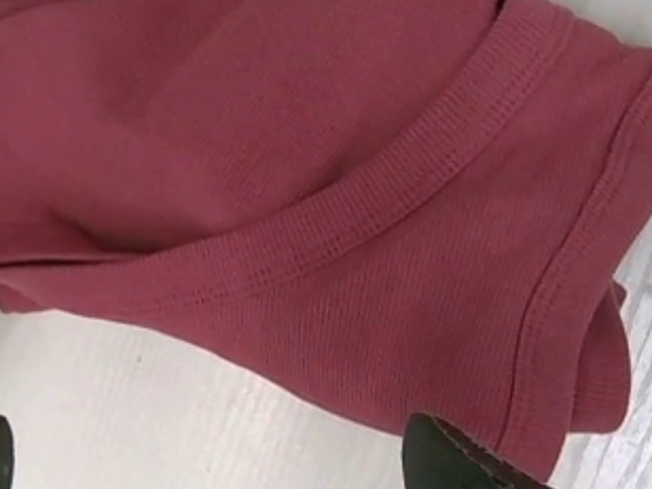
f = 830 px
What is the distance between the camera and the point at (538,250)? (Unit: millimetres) 226 mm
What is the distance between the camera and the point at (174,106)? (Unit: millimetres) 249 mm
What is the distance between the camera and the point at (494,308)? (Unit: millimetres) 224 mm
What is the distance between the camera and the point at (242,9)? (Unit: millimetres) 251 mm
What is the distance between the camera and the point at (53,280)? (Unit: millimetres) 261 mm
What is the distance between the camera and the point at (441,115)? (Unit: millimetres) 237 mm
